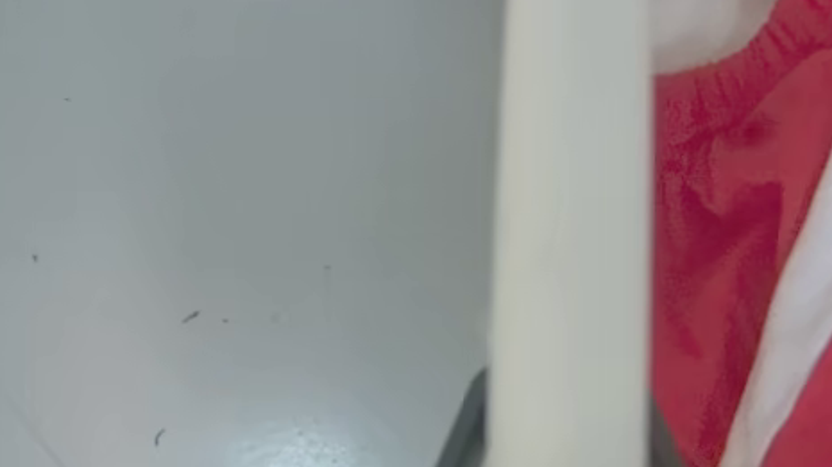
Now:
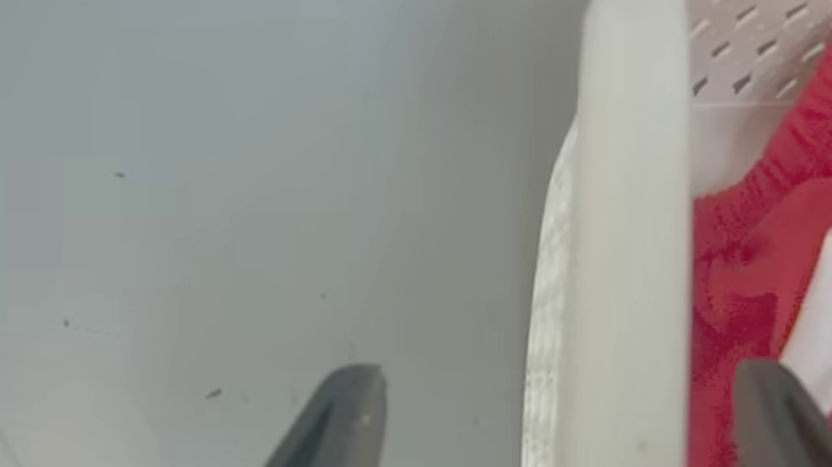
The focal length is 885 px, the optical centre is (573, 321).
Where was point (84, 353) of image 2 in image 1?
[72, 308]
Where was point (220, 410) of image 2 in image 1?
[210, 352]
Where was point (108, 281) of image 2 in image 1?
[84, 235]
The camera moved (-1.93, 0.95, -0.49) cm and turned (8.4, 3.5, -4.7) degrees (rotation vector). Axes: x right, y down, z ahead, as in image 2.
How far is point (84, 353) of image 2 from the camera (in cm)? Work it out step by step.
In image 1: (72, 308)
Lens distortion: small
Without the rotation = (72, 308) rotated by (-8.4, -3.5, 4.7) degrees = (-7, 395)
Shift in x = -7 - 84 = -91 px
Pixels from centre = -7 - 573 = -580 px
Depth = (focal length * move right - pixels from centre * move ahead) / shift = (885 * (-1.93) - (-580) * (-0.49)) / (-91) = (-1708.05 - 284.2) / (-91) = -1992.25 / (-91) = 21.9 cm
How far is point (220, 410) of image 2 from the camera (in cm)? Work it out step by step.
In image 1: (210, 352)
Lens distortion: small
Without the rotation = (210, 352) rotated by (-8.4, -3.5, 4.7) degrees = (133, 452)
Shift in x = 133 - 220 = -87 px
Pixels from centre = 133 - 573 = -440 px
Depth = (focal length * move right - pixels from centre * move ahead) / shift = (885 * (-1.93) - (-440) * (-0.49)) / (-87) = (-1708.05 - 215.6) / (-87) = -1923.65 / (-87) = 22.1 cm
